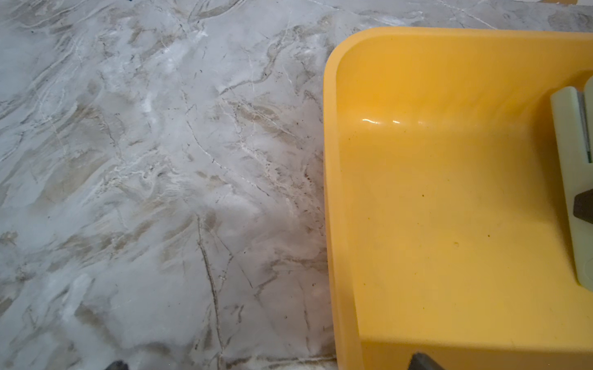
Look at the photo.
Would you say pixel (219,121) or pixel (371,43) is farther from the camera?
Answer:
pixel (219,121)
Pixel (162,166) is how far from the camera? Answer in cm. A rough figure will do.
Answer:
22 cm
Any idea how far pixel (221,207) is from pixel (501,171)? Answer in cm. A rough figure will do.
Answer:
23 cm
